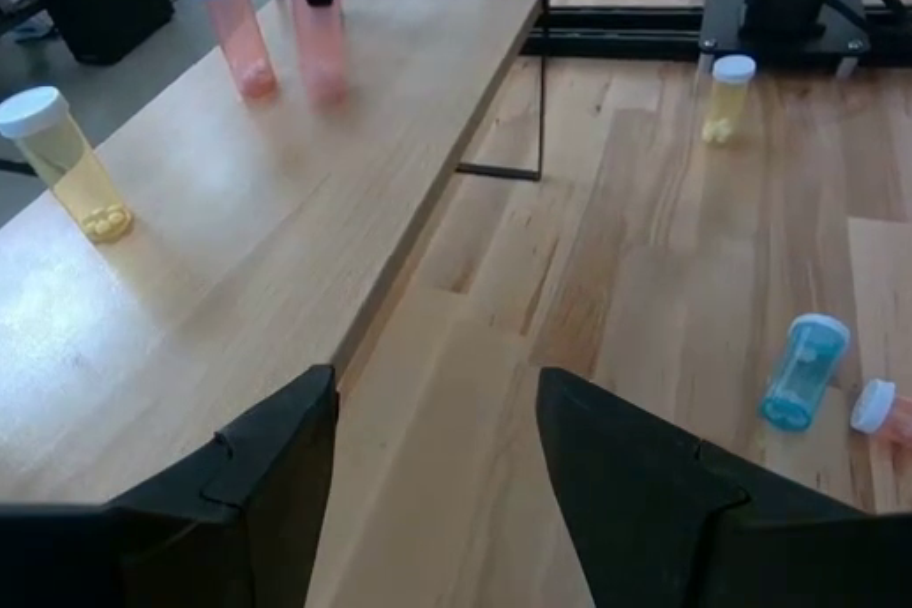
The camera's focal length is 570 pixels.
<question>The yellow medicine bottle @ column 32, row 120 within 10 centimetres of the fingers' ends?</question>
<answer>no</answer>
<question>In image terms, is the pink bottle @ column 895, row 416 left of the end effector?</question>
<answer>no</answer>
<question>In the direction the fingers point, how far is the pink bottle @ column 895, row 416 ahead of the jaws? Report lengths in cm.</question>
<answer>13.7</answer>
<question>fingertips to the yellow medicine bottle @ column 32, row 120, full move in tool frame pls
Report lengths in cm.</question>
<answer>14.5 left; 4.5 up; 12.2 forward</answer>
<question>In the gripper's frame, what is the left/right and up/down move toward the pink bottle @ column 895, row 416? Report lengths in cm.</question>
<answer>22.7 right; 9.1 down</answer>
